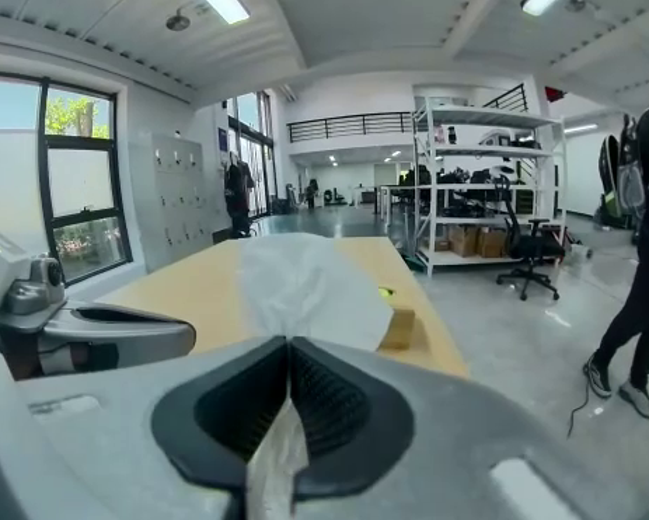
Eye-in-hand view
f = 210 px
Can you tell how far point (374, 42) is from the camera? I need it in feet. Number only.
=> 5.9
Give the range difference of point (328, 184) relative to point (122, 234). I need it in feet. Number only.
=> 11.7
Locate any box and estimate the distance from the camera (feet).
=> (401, 327), 1.2 feet
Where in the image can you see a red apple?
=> no red apple visible
